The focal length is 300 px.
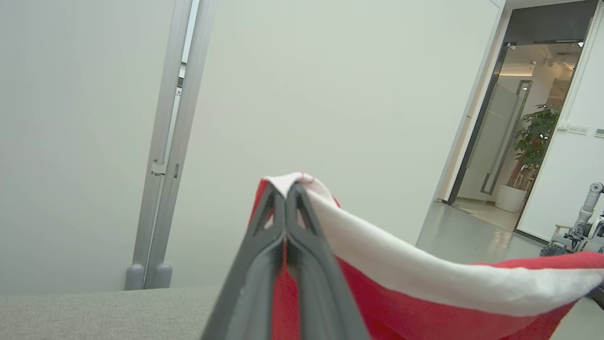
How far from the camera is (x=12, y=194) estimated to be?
20.45 inches

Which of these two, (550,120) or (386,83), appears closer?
(386,83)

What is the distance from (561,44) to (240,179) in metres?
4.701

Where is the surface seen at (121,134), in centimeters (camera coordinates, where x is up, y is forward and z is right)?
(7.6, 59.6, -38.3)

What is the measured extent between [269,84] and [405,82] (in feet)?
1.533

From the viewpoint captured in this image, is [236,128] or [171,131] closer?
[171,131]

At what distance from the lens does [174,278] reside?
73.6 cm

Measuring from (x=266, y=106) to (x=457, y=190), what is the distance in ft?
13.066

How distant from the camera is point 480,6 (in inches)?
41.73

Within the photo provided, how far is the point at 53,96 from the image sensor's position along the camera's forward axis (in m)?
0.518

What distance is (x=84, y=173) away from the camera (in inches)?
22.72

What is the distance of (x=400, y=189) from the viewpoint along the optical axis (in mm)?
1083

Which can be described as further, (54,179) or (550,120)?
(550,120)

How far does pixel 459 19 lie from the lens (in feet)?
3.345

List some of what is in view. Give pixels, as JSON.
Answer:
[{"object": "garment", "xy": [433, 306]}]

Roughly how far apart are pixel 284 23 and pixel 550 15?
15.086 feet

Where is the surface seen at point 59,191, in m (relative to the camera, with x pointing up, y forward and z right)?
(-0.045, 0.561, -0.501)

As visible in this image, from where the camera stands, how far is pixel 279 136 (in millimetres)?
787
